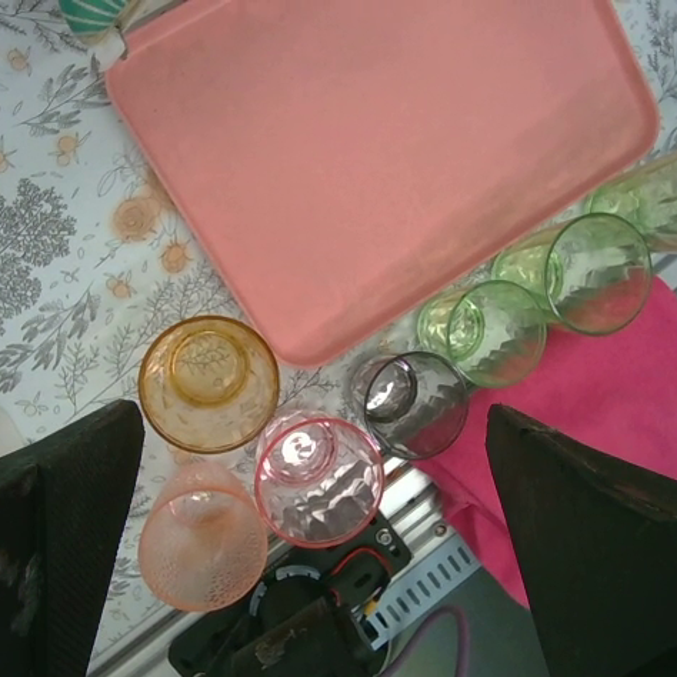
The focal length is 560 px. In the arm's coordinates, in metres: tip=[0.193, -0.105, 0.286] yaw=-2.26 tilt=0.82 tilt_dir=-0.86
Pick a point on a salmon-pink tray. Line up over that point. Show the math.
Salmon-pink tray: pixel (349, 150)
Going straight down, the gripper lands at: (255, 353)
Offset right in the picture ≈ 0.077 m
Offset up in the picture ≈ 0.147 m
Picture right, in the arm's axes = (cos(yaw), sin(yaw)) = (cos(-2.26), sin(-2.26)) = (-0.636, -0.772)
Picture up, in the arm's axes = (-sin(yaw), cos(yaw)) = (0.772, -0.636)
Move = offset right × picture right + offset up × picture up = 0.077 × (-0.636, -0.772) + 0.147 × (0.772, -0.636) = (0.065, -0.153) m
Target = tip + move = (0.193, -0.105) + (0.065, -0.153) = (0.258, -0.258) m
Length of the move = √(0.065² + (-0.153)²) = 0.166 m
Lined up before moving (within 0.02 m)? 0.166 ≥ 0.02, so no
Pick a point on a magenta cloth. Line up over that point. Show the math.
Magenta cloth: pixel (647, 393)
Going straight down, the gripper lands at: (255, 353)
Offset right in the picture ≈ 0.318 m
Offset up in the picture ≈ -0.040 m
Picture right, in the arm's axes = (cos(yaw), sin(yaw)) = (cos(-2.26), sin(-2.26)) = (-0.636, -0.772)
Picture up, in the arm's axes = (-sin(yaw), cos(yaw)) = (0.772, -0.636)
Move = offset right × picture right + offset up × picture up = 0.318 × (-0.636, -0.772) + (-0.040) × (0.772, -0.636) = (-0.233, -0.220) m
Target = tip + move = (0.193, -0.105) + (-0.233, -0.220) = (-0.040, -0.325) m
Length of the move = √((-0.233)² + (-0.220)²) = 0.320 m
Lined up before moving (within 0.02 m)? 0.320 ≥ 0.02, so no
